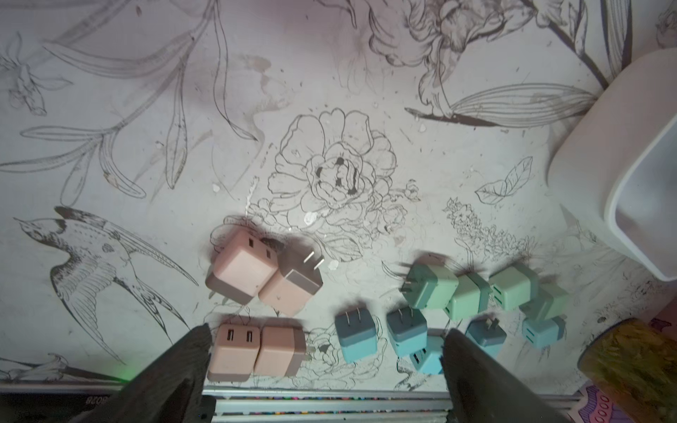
<question>my fingertips and the plug @ (294, 284), less than 30 centimeters apart? Reply YES or NO.</question>
<answer>YES.</answer>
